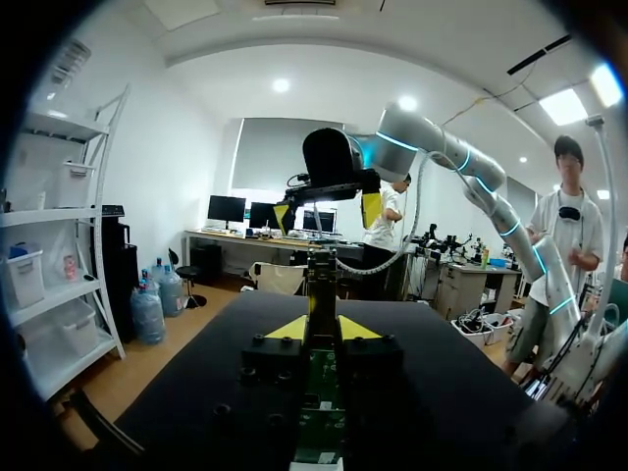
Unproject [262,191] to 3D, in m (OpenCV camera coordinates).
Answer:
(-0.895, -0.719, 2.941)

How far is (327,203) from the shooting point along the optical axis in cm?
295.6

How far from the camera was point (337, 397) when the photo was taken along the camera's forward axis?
7.31 inches

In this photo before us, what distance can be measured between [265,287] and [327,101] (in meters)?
2.396

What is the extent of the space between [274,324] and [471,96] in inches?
106.65

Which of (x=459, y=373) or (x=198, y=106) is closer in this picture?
(x=459, y=373)

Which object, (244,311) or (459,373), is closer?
(459,373)

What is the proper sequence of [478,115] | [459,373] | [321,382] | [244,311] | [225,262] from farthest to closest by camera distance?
[225,262] → [478,115] → [244,311] → [459,373] → [321,382]

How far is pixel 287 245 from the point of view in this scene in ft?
7.401

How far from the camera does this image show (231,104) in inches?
92.18

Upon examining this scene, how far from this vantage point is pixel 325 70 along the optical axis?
1658 mm

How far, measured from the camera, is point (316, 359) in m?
0.182

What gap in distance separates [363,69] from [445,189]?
2211 mm

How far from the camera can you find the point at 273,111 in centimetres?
262.8

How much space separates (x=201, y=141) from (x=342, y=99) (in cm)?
200.6

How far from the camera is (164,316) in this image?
55.64 inches

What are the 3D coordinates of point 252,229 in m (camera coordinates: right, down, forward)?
(-0.907, -0.141, 2.581)

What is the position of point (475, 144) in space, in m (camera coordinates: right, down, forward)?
(2.483, -1.547, 2.401)

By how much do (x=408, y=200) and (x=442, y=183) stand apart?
2.258 feet

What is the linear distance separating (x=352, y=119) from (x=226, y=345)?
3.166m

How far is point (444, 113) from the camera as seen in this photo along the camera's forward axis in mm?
1952

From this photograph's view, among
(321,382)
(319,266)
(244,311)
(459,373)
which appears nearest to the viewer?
(319,266)

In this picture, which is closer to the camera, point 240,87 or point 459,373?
point 459,373
